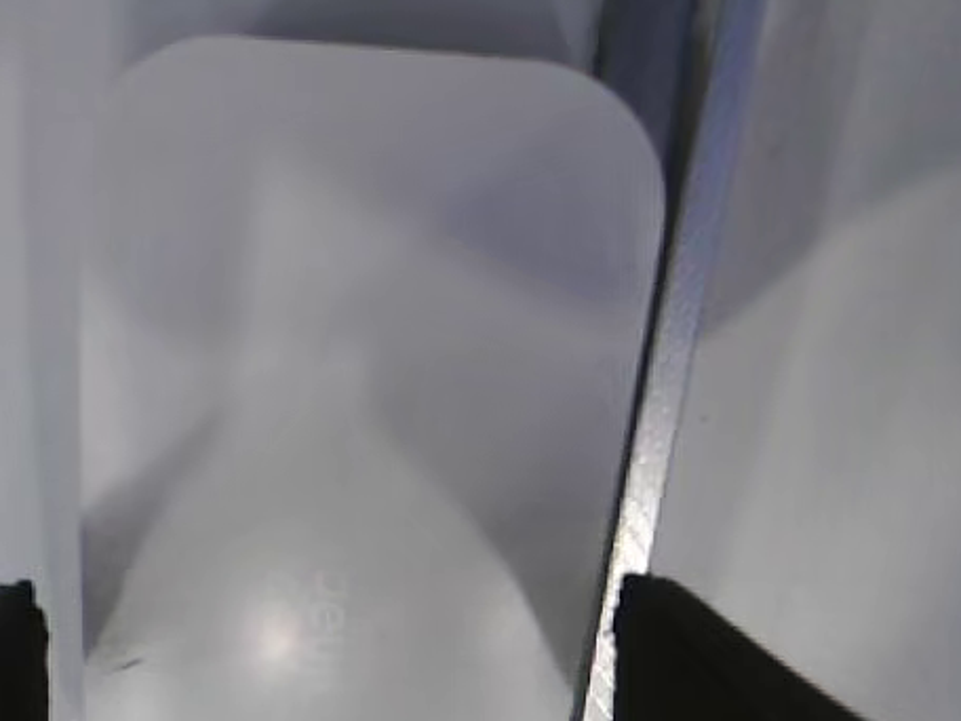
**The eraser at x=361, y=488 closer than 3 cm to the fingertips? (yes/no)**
yes

